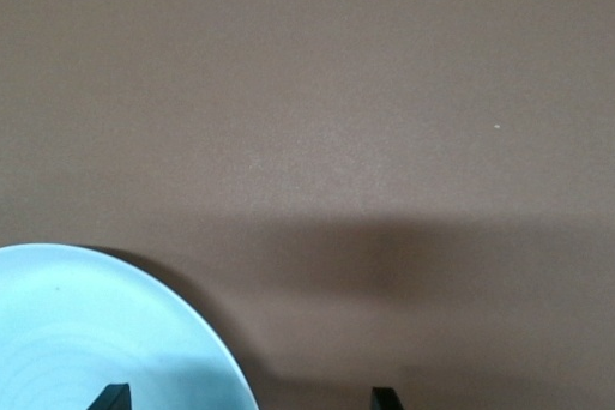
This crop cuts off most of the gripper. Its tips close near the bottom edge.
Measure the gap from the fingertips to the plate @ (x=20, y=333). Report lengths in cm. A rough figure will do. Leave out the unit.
11
